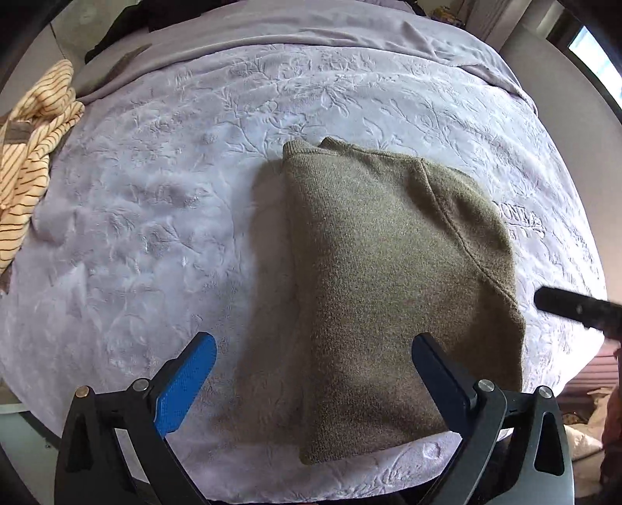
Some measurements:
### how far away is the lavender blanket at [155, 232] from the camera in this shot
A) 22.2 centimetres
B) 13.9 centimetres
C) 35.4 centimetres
A) 22.2 centimetres

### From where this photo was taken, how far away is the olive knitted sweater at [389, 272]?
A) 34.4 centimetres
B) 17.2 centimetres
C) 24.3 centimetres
B) 17.2 centimetres

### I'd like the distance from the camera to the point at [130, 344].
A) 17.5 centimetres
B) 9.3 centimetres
A) 17.5 centimetres

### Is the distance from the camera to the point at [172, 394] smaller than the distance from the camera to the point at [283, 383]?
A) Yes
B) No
A) Yes

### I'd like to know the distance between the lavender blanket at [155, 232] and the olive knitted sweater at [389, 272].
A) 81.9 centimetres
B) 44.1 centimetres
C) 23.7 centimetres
C) 23.7 centimetres

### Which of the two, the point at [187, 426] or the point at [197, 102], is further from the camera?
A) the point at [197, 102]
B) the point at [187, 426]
A) the point at [197, 102]

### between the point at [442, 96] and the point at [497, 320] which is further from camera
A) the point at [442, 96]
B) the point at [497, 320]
A) the point at [442, 96]

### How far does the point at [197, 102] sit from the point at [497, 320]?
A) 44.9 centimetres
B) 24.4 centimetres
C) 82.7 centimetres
A) 44.9 centimetres

